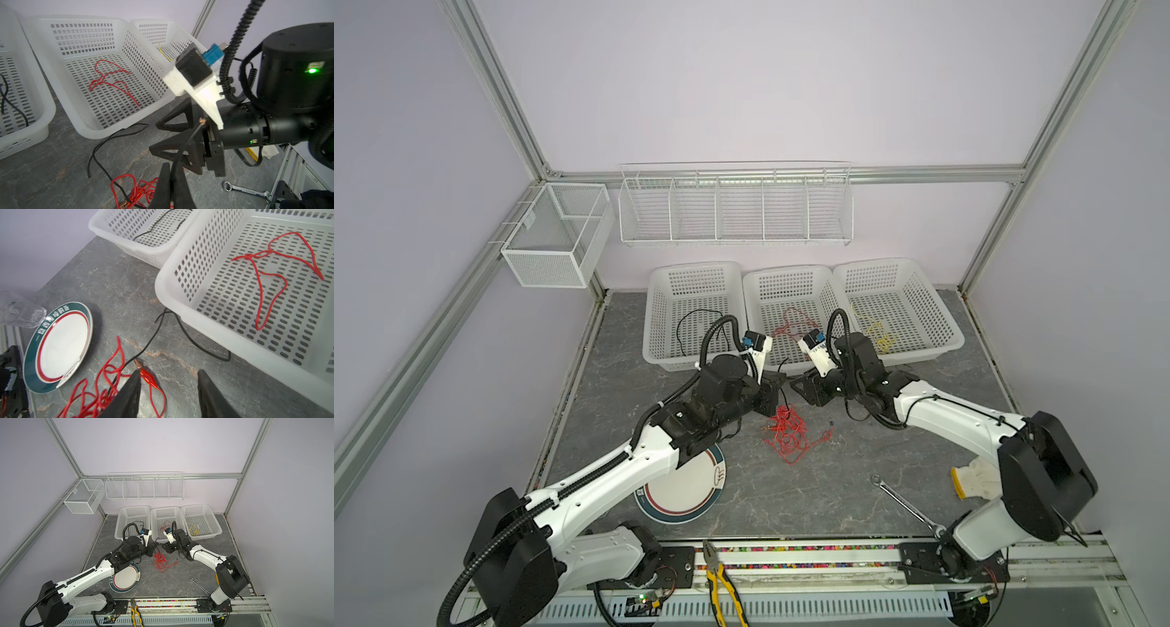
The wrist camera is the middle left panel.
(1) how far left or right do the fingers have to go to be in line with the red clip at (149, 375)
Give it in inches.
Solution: left: 1.3 inches
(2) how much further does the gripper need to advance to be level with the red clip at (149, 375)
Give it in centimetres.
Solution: 8.1 centimetres
